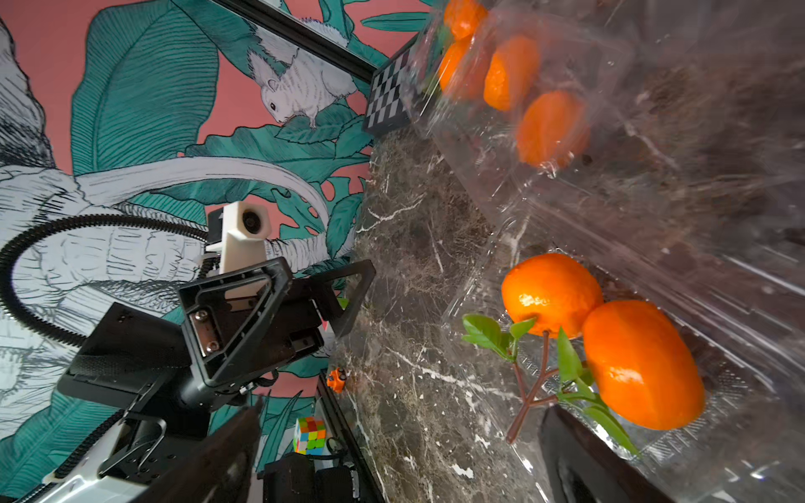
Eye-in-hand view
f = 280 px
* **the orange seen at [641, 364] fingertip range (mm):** 130
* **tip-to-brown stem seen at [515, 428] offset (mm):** right by 100, down by 144 and forward by 95
